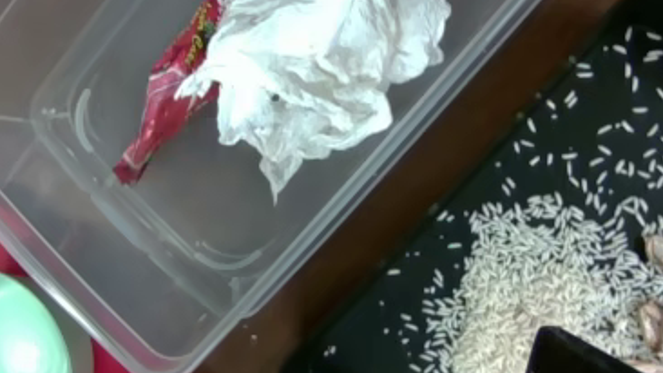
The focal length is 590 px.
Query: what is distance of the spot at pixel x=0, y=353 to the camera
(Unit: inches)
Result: 13.2 inches.
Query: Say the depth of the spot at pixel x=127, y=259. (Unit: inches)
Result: 13.3 inches.
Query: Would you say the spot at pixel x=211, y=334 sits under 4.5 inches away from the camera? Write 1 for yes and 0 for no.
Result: 0
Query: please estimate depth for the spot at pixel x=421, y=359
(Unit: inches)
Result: 12.7 inches.
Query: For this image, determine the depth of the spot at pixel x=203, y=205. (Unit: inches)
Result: 13.1 inches.
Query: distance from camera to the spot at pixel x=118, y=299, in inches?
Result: 13.4 inches.
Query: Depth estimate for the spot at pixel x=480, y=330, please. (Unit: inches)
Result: 12.6 inches.
